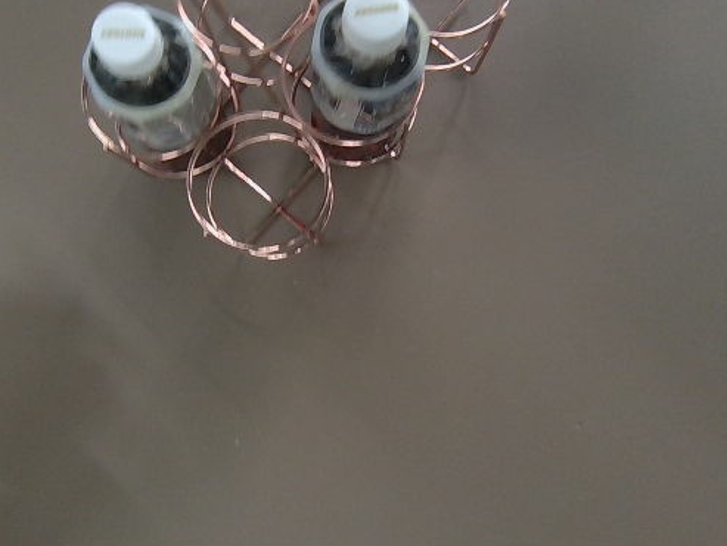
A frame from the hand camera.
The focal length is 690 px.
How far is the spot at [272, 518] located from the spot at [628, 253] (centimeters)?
34.5cm
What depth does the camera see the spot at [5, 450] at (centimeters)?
55.2cm
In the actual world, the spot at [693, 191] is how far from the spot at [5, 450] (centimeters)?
58.5cm
